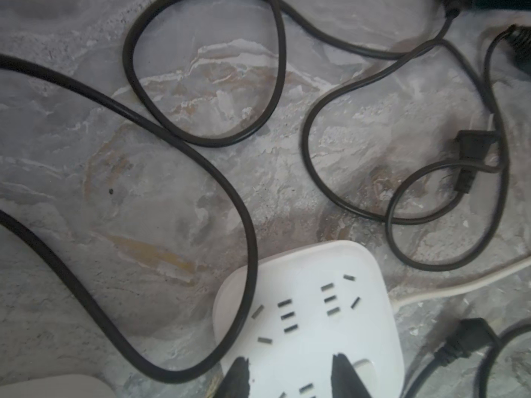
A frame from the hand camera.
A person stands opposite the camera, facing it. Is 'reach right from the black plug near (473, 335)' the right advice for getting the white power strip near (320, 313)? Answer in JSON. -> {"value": "yes"}
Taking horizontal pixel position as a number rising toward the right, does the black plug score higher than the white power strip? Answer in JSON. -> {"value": "yes"}
